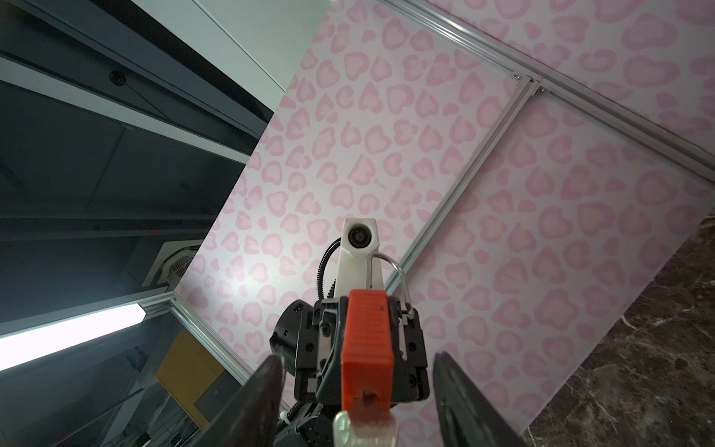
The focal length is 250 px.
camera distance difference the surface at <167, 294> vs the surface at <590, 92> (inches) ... 10.3
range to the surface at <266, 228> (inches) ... 29.6
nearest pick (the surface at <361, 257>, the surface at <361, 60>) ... surface at <361, 257>
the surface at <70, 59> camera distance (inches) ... 64.3
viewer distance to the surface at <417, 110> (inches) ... 25.5
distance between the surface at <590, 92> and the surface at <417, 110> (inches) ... 14.0
